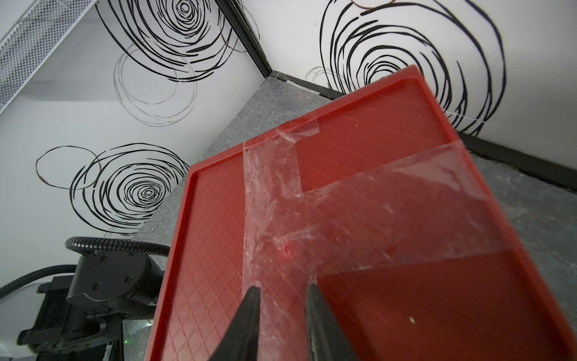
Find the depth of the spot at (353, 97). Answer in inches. Estimated at 5.4 inches.
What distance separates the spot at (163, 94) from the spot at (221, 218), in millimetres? The distance is about 558 millimetres.
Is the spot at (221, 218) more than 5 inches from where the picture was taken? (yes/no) yes
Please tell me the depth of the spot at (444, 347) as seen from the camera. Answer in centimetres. Maybe 7.2 centimetres.
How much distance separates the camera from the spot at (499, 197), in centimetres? Roughly 25.1 centimetres from the viewpoint.
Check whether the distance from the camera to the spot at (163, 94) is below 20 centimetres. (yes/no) no
